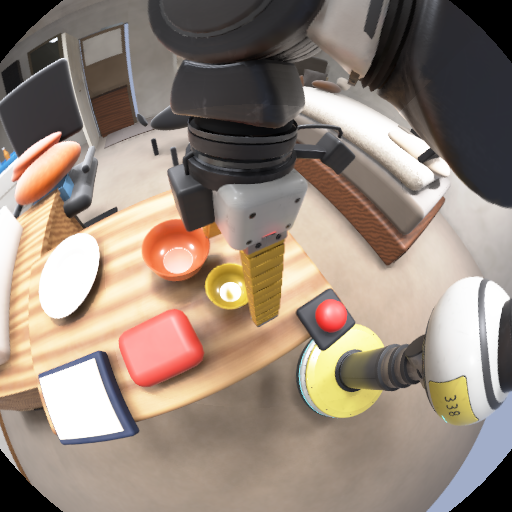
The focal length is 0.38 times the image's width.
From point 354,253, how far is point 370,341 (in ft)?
2.497

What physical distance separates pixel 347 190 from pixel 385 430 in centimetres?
177.4

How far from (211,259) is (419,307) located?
167.9 cm

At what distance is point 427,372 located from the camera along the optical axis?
210 millimetres

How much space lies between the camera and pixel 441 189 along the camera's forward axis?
123.8cm

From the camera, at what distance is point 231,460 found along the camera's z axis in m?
0.582

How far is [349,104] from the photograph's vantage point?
65.23 inches

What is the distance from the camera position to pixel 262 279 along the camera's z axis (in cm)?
15.4

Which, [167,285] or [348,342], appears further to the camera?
[348,342]

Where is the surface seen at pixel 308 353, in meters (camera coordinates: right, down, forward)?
(0.228, 0.424, 0.746)

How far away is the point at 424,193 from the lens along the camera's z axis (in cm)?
105.5

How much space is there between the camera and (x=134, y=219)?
0.334 metres

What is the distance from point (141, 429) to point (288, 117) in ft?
4.208

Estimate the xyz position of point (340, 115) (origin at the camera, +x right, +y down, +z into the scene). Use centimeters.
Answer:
(69.2, -115.0, 118.2)

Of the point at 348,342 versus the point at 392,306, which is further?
the point at 392,306

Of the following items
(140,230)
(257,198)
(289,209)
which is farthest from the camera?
(140,230)

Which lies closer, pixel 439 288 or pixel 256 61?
pixel 256 61

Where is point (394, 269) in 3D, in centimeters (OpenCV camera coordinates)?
(113.6, 11.1, 130.0)

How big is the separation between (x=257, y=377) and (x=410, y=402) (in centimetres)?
113.0

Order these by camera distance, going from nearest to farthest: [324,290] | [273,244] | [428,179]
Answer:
1. [273,244]
2. [324,290]
3. [428,179]

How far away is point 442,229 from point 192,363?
310.8cm

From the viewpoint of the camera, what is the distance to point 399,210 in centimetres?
106.2

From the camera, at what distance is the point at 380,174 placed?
3.568 ft
